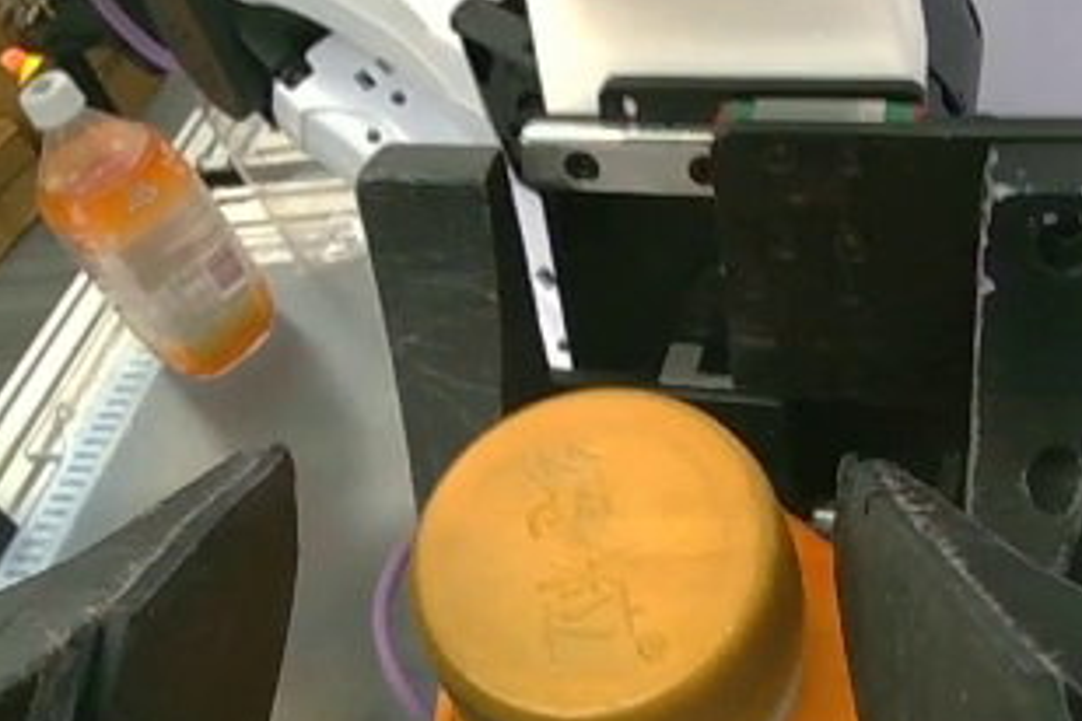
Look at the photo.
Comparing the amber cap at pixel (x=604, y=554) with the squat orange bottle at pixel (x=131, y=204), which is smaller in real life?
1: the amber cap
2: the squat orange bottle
1

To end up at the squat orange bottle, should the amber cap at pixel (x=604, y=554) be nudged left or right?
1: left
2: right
1

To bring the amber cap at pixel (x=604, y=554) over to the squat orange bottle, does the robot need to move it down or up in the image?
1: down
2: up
2

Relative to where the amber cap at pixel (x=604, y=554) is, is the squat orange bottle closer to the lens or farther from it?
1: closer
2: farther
2

